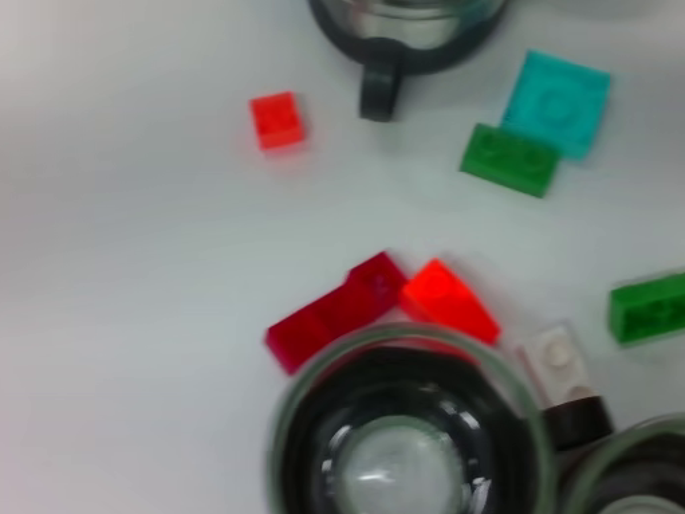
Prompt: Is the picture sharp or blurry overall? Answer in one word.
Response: Blurry

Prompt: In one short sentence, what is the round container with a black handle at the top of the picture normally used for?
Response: It is normally used for holding a drink.

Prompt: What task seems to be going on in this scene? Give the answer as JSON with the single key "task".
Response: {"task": "picking up or sorting toy building bricks among cups"}

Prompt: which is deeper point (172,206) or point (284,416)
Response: point (172,206)

